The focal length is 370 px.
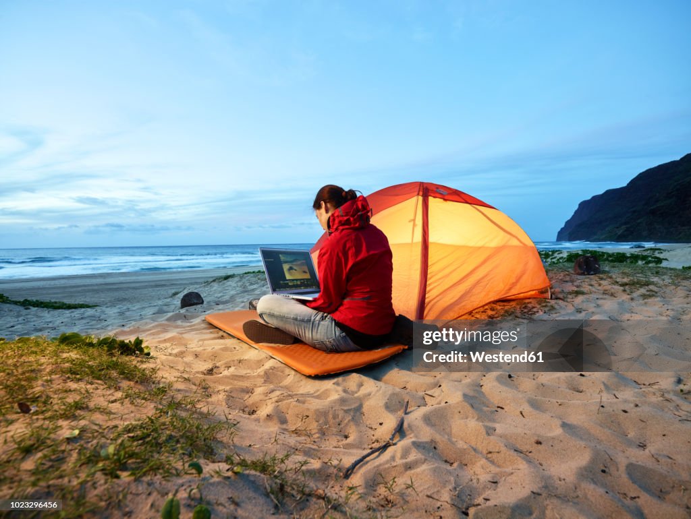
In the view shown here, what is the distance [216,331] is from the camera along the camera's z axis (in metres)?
4.67

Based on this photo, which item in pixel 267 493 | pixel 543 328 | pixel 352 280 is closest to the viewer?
pixel 267 493

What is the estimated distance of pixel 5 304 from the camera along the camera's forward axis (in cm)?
670

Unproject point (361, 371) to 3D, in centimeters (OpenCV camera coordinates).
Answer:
(15, 103, 340)

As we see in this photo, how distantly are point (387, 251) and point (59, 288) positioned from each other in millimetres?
12041

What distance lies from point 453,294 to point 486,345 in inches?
46.7

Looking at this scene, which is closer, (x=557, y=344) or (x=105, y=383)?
(x=105, y=383)

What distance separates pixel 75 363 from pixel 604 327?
484 cm

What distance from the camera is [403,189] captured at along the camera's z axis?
18.0 feet

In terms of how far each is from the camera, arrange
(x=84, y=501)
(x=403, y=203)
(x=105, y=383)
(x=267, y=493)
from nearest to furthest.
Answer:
(x=84, y=501)
(x=267, y=493)
(x=105, y=383)
(x=403, y=203)

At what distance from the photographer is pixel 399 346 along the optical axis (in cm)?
379

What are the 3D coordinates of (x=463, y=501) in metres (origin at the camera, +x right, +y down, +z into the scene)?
(0.55, 1.12, 1.71)

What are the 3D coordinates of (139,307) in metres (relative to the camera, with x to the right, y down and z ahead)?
(-4.00, 0.94, 7.20)

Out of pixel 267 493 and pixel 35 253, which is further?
pixel 35 253

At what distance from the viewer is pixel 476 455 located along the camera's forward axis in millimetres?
2072

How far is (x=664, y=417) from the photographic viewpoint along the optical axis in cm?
232

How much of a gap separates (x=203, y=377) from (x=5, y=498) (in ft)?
6.11

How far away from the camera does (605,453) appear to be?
6.66 ft

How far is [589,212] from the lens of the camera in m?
64.4

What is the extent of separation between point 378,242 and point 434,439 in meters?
1.76

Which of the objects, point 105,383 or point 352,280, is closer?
point 105,383

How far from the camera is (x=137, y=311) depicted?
6.65 meters

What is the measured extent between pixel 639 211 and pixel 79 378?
140 ft
